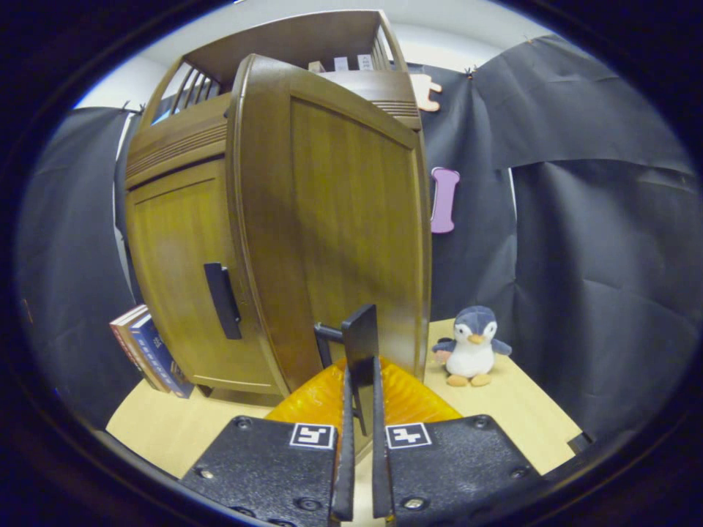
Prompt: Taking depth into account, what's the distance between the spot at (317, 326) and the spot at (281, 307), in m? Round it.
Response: 0.04 m

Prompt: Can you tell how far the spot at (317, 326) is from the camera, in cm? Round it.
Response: 17 cm

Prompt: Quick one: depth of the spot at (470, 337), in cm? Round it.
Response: 44 cm

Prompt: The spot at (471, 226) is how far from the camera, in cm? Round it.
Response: 91 cm

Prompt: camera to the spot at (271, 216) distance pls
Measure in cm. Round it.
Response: 13 cm

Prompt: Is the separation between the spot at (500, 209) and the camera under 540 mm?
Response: no

